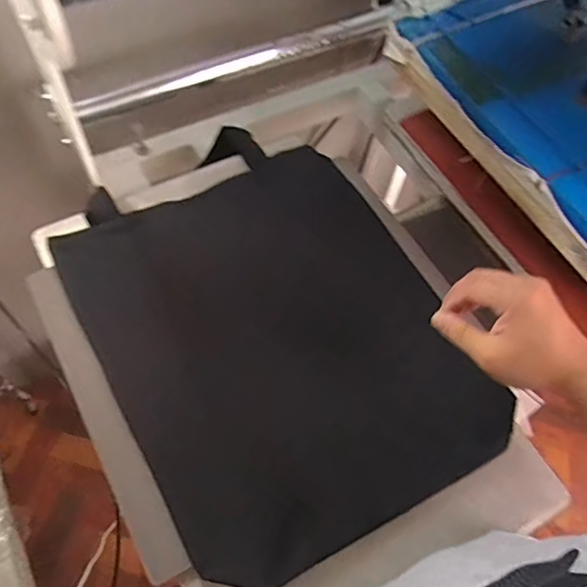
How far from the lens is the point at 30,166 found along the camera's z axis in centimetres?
93.3

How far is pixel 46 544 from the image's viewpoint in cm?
126.0

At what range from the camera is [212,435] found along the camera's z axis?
0.526 m

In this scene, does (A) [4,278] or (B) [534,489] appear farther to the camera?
(A) [4,278]

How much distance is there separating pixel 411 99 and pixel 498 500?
21.33 inches

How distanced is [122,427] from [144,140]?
0.545 metres

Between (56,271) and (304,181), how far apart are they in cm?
34.5

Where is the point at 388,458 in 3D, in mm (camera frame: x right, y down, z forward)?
(104, 183, 551)

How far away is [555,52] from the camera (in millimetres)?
649

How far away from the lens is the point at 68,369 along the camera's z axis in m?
0.557

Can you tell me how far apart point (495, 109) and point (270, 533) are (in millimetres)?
539

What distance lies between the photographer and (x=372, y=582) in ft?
1.595

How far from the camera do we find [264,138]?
4.006 feet

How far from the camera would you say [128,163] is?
0.862m

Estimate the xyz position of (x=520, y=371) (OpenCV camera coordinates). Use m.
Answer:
(0.181, 0.064, 0.412)

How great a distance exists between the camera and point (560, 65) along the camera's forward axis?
63.2cm

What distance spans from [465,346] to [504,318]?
38 millimetres

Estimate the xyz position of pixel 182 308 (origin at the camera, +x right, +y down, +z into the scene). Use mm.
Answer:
(-132, 20, 599)

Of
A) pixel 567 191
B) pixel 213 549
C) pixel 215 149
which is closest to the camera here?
pixel 213 549

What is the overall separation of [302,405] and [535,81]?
0.469 meters

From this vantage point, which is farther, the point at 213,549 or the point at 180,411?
the point at 180,411

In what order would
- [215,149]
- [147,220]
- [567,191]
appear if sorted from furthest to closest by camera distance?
[215,149]
[147,220]
[567,191]

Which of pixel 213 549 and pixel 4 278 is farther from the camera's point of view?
pixel 4 278
